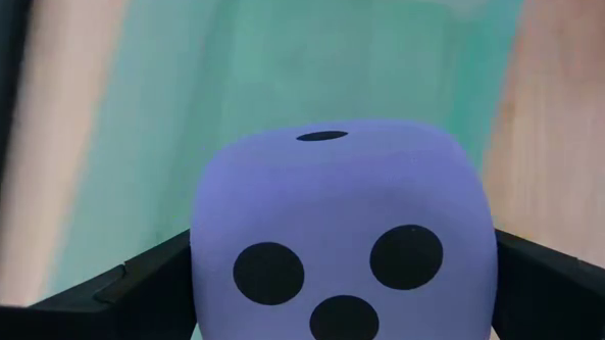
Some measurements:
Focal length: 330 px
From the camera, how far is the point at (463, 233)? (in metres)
Maybe 0.072 m.

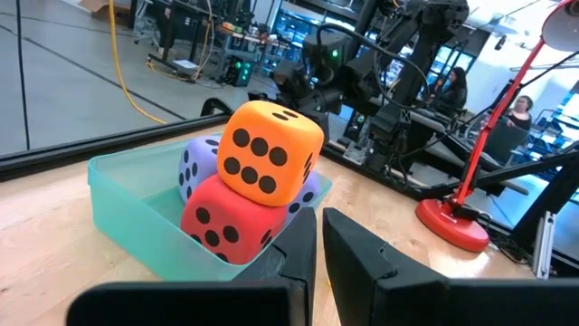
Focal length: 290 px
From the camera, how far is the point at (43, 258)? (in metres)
Maybe 0.243 m.

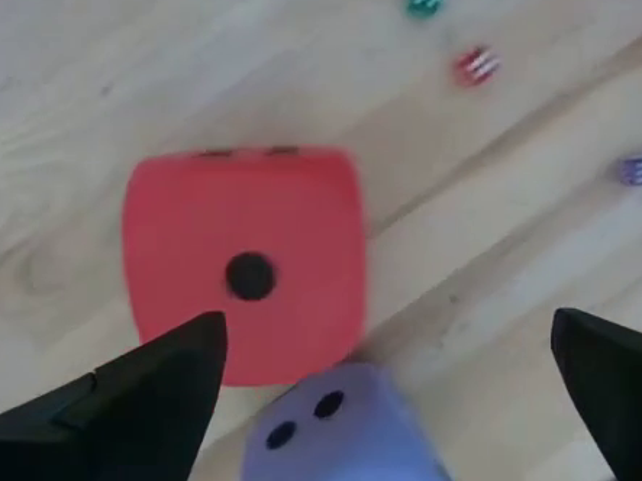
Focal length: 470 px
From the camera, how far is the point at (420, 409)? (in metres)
Maybe 0.267 m.

